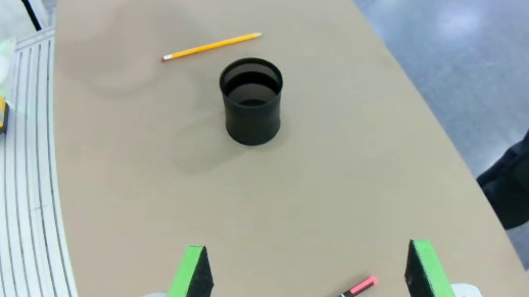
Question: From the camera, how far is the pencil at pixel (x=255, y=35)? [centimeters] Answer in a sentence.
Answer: The pencil at pixel (x=255, y=35) appears at a camera distance of 64 centimeters.

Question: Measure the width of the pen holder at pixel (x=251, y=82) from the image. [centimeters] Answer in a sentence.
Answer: To fit around the pen holder at pixel (x=251, y=82), the fingers should spread 7 centimeters.

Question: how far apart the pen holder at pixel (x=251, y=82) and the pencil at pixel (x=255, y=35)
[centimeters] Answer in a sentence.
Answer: A string stretched from the pen holder at pixel (x=251, y=82) to the pencil at pixel (x=255, y=35) would measure 16 centimeters.

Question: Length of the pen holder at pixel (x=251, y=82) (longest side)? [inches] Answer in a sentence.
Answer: The actual length of the pen holder at pixel (x=251, y=82) is close to 5 inches.

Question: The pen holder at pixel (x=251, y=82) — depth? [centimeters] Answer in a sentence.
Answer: Seen from the camera, the pen holder at pixel (x=251, y=82) lies at a depth of 52 centimeters.

